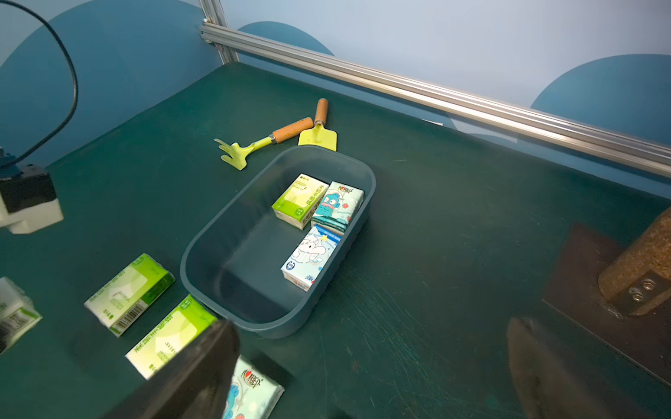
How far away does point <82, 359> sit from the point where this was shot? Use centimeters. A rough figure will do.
38 centimeters
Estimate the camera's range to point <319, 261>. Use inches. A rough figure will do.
15 inches
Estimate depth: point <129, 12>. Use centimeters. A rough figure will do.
61 centimeters
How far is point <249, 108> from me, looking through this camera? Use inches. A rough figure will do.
27 inches
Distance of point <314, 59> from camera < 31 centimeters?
no
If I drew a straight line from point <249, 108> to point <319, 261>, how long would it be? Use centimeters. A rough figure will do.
44 centimeters
